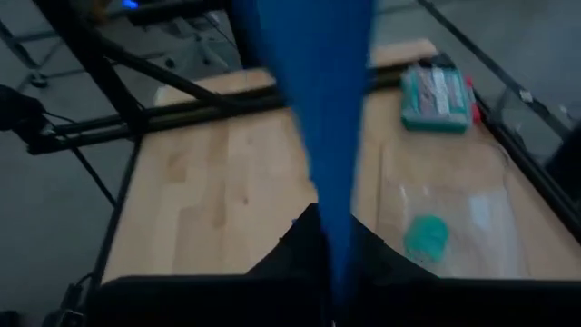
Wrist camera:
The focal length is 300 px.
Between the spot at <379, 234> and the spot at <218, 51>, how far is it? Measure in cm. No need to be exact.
226
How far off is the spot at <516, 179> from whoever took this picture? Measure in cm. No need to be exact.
49
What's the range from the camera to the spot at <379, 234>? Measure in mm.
460
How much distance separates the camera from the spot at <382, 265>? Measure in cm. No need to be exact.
6
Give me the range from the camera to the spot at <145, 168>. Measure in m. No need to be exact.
0.63
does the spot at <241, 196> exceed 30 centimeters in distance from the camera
yes
